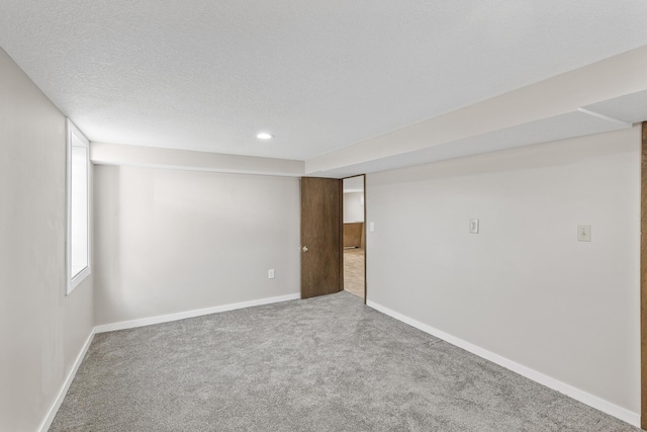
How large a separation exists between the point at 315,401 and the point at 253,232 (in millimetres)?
2665

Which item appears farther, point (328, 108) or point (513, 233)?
point (513, 233)

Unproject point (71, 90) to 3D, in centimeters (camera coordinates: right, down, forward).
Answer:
(-157, -78, 191)

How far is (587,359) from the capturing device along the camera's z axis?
2.20 metres

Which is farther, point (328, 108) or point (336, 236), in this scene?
point (336, 236)

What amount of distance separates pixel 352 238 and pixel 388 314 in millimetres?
6465

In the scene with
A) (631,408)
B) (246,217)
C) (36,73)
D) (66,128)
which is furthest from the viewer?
(246,217)

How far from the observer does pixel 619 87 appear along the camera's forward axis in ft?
4.94

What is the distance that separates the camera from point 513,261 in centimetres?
266

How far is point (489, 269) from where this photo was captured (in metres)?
2.84

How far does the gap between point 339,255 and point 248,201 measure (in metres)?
1.76

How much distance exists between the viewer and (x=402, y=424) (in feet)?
6.50

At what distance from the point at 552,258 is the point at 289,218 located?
3.33 m

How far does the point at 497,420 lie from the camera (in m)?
2.02

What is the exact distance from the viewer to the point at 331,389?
237cm

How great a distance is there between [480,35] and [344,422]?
7.55 feet

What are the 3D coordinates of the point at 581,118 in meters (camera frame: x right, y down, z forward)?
(1.52, -0.57, 1.81)

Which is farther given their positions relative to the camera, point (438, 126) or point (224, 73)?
point (438, 126)

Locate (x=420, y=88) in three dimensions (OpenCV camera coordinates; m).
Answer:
(0.60, -0.79, 1.89)

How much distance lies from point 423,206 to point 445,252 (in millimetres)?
579

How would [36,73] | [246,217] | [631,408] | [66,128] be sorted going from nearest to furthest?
1. [36,73]
2. [631,408]
3. [66,128]
4. [246,217]

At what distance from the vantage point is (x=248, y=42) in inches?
54.1

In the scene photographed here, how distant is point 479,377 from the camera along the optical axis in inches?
99.3
